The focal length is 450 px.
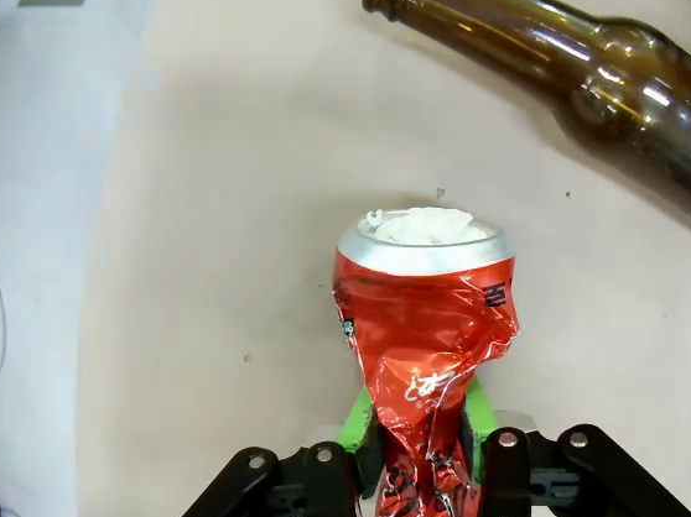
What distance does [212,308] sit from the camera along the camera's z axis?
6.57 inches

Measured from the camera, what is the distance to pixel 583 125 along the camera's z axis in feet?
0.41

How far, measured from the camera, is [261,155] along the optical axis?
159mm

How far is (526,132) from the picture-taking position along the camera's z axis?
0.16 metres

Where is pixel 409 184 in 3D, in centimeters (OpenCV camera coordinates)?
(2.3, -2.7, 16.0)

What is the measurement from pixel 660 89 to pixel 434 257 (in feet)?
0.32

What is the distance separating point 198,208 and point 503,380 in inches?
5.39

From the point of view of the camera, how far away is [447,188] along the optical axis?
160 mm

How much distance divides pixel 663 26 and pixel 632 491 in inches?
7.58

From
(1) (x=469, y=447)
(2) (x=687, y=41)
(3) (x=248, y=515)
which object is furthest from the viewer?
(2) (x=687, y=41)

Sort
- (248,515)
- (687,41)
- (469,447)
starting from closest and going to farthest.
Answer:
1. (248,515)
2. (469,447)
3. (687,41)

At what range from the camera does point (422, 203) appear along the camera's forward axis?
6.32 inches

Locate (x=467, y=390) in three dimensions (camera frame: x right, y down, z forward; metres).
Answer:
(0.037, 0.039, 0.128)

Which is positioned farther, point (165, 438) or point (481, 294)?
point (165, 438)

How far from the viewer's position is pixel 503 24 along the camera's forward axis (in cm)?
11.7

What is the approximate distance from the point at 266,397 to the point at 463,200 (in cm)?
10.8

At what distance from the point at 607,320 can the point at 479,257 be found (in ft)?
0.30

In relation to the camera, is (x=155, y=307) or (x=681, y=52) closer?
(x=681, y=52)

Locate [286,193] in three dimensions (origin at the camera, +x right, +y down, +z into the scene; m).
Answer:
(-0.021, -0.024, 0.161)

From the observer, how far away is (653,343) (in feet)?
0.55

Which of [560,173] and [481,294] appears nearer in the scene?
[481,294]

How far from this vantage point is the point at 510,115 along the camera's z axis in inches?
6.13

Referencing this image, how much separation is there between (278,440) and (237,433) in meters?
0.02
